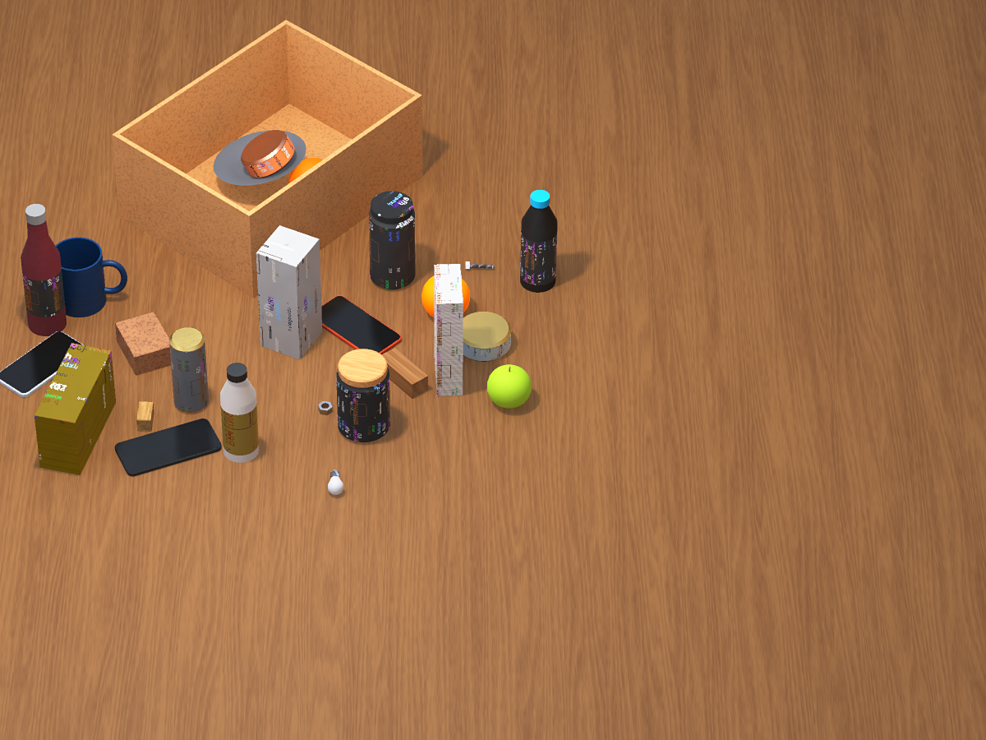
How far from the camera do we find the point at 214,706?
4.691m

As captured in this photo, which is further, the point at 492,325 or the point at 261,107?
the point at 261,107

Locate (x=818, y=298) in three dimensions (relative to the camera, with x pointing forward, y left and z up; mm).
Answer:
(5329, -514, 112)

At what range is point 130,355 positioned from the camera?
5177 mm

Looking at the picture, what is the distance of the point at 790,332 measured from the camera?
5270 mm

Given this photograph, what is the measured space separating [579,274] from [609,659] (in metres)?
0.823

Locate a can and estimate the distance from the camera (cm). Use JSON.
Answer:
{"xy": [486, 336], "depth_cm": 520.3}

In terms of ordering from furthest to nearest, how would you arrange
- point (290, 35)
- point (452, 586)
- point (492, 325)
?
point (290, 35)
point (492, 325)
point (452, 586)

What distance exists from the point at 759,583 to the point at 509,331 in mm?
616

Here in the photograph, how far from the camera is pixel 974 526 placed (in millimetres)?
4964

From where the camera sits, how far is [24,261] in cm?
515.6

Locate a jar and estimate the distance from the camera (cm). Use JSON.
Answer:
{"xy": [392, 240], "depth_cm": 525.5}

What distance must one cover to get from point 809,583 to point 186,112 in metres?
1.328

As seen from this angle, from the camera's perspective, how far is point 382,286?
5325 mm

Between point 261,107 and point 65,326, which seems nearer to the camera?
point 65,326

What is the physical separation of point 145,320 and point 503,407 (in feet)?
1.888

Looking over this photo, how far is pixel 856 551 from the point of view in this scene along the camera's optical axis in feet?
16.158

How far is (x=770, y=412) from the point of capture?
5138 millimetres

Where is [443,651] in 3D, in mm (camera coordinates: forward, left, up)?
(4772, 70, -398)
